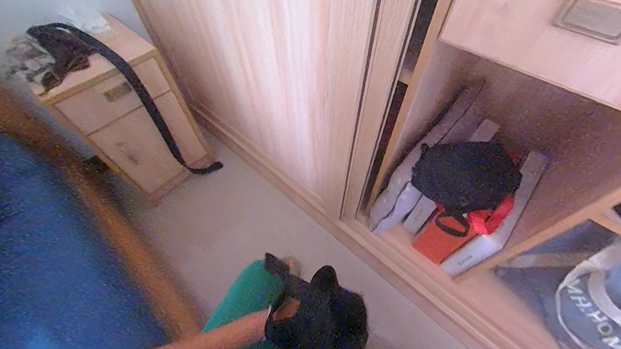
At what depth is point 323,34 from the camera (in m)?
0.50

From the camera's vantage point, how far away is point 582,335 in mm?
616

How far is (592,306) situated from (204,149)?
1381mm

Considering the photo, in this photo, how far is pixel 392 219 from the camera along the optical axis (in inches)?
32.45

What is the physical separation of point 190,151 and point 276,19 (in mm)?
872

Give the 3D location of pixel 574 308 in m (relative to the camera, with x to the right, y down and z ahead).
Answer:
(0.603, 0.306, 0.613)

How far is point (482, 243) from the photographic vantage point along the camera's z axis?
0.68 m

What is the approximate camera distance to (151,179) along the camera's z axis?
1158mm

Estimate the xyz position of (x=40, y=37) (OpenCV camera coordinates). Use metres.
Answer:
(-0.773, -0.391, 0.768)

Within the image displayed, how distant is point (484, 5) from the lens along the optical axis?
361 mm

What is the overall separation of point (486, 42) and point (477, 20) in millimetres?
35

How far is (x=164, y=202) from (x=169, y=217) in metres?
0.07

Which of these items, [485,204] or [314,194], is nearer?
[485,204]

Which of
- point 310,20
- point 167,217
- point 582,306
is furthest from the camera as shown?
point 167,217

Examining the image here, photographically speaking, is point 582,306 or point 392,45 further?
point 582,306

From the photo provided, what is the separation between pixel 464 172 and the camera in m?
0.69

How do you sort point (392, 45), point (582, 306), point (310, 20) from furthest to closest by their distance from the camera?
point (582, 306) → point (310, 20) → point (392, 45)

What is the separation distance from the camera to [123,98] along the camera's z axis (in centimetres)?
85.5

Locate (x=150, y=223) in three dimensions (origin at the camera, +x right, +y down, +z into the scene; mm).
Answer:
(-714, 220, 1195)

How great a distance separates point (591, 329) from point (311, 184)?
2.724ft

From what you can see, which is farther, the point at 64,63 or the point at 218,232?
the point at 218,232

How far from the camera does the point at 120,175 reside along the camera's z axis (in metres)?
1.04

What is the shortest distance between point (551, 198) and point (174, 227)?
1.37 metres
